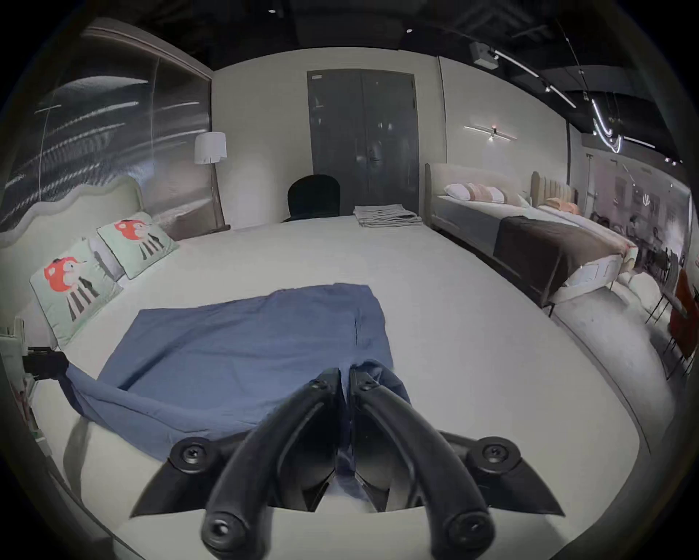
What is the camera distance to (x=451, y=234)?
218.4cm

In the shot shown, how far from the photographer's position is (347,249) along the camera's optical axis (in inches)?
26.64

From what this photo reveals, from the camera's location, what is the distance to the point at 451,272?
0.511 m

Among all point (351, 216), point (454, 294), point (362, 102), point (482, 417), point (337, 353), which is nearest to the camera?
point (482, 417)

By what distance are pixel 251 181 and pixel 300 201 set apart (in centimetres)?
116.9

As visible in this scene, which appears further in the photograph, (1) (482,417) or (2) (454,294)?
(2) (454,294)

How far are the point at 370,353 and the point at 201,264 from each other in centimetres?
74.6

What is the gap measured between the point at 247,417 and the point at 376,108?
3.061m

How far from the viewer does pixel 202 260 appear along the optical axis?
0.714 m

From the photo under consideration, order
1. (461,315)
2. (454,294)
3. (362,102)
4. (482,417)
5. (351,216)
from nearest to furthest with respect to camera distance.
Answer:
(482,417)
(461,315)
(454,294)
(351,216)
(362,102)

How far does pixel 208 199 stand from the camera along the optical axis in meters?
2.041

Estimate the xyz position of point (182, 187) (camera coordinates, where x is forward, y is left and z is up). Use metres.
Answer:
(1.566, 1.753, 0.980)

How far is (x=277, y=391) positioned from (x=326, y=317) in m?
0.159

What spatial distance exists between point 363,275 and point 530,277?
131.2 centimetres

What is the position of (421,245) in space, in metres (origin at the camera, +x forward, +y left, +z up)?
(0.692, -0.251, 0.125)

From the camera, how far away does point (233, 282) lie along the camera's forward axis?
1.701 ft

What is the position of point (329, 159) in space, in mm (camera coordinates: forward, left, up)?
(2341, 253, 1542)

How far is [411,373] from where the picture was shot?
0.845ft

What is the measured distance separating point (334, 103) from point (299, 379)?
293.1 centimetres

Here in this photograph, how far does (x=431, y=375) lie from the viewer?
25.0 centimetres

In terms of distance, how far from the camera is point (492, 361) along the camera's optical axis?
0.253m

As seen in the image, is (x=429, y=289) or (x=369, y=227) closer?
(x=429, y=289)
